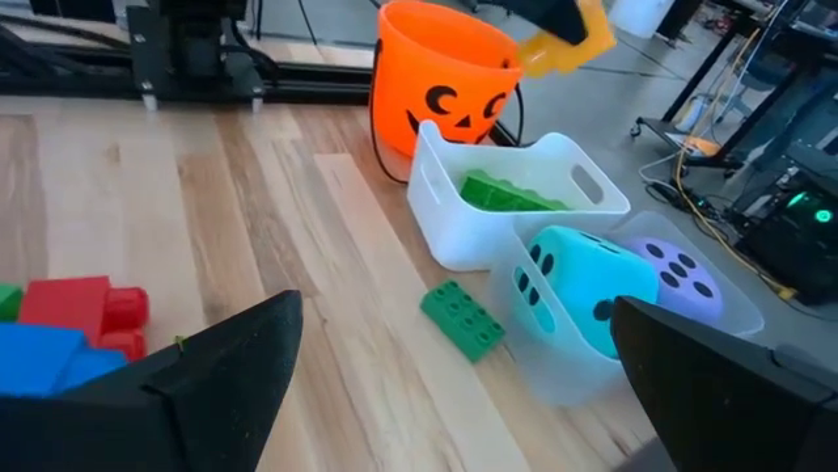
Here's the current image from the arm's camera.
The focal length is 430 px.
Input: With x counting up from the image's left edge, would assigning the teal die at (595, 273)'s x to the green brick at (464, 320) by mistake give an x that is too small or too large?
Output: Too large
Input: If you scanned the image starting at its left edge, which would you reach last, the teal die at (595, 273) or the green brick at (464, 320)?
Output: The teal die
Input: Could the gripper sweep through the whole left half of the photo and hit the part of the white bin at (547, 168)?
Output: No
